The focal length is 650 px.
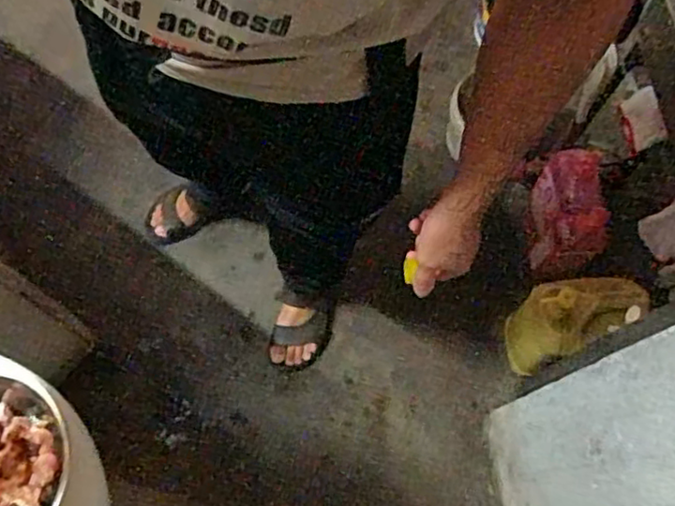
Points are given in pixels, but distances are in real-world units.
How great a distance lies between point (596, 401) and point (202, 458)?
0.846m

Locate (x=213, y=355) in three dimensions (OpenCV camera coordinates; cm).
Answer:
(-27.2, 22.5, 141.2)

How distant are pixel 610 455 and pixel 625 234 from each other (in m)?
0.520

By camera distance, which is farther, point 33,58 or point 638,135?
point 33,58

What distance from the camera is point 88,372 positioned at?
55.13 inches

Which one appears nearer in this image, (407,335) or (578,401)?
(578,401)

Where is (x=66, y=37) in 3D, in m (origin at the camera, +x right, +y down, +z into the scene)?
(-0.737, -0.587, 1.753)

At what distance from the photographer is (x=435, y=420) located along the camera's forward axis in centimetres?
134.1

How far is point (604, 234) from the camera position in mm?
1199

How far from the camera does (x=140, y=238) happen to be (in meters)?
1.532

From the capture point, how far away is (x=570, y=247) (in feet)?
4.149

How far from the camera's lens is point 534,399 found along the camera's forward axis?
1.021 m

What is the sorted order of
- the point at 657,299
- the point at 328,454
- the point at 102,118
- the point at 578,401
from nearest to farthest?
the point at 578,401 < the point at 657,299 < the point at 328,454 < the point at 102,118

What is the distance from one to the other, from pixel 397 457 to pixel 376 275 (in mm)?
384

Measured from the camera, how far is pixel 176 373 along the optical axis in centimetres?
141.3

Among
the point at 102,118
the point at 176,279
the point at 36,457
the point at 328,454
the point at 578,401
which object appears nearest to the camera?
the point at 36,457

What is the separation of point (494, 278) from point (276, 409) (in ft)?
1.784

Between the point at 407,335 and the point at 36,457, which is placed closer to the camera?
the point at 36,457

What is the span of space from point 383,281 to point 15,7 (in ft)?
4.269

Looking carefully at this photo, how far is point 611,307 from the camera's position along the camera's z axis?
110.1 cm

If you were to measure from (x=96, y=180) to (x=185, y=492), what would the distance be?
800 millimetres

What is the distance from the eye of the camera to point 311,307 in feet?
4.475

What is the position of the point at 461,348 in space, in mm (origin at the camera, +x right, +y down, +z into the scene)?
(266, 204, 1381)
